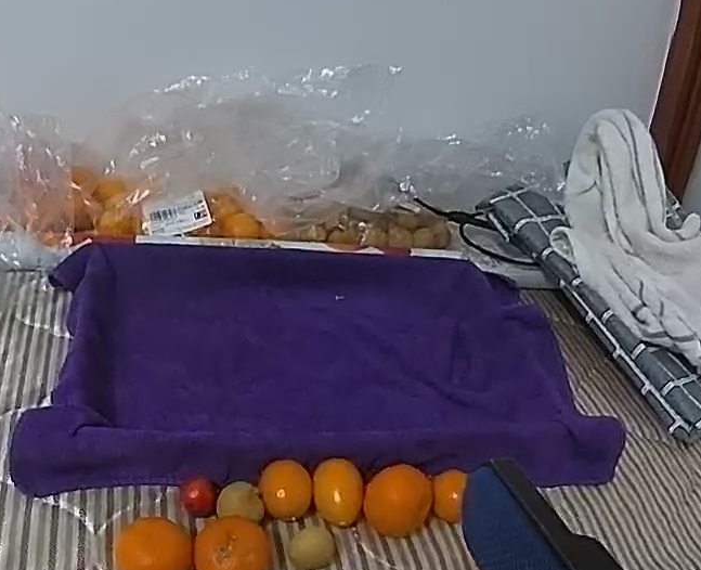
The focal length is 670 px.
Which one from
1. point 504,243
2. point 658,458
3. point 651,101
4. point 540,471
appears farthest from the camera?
point 651,101

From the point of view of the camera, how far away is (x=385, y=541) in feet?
1.234

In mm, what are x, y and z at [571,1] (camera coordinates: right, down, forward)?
(271, -316, 695)

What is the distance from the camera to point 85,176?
58.1 centimetres

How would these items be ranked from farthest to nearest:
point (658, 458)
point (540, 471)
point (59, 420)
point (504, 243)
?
point (504, 243)
point (658, 458)
point (540, 471)
point (59, 420)

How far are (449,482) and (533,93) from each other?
1.680ft

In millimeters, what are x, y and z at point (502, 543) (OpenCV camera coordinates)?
(27, 42, 103)

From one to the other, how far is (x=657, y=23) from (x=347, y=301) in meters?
0.566

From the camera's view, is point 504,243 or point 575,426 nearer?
point 575,426

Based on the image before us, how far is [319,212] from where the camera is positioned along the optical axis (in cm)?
61.8

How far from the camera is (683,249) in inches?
21.68

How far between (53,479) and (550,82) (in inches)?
26.49

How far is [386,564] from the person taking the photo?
362 millimetres

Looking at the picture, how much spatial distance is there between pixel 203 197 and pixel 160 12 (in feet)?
0.595

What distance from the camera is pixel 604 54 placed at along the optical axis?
0.747m

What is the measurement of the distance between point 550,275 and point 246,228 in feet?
0.964

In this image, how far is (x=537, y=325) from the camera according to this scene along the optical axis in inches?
20.24

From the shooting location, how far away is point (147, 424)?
1.320 feet

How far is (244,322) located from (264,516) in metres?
0.178

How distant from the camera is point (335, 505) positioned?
368 millimetres

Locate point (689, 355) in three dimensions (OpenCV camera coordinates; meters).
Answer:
(0.308, 0.062, 0.541)

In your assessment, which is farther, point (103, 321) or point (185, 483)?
point (103, 321)

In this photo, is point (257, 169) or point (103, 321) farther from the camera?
point (257, 169)
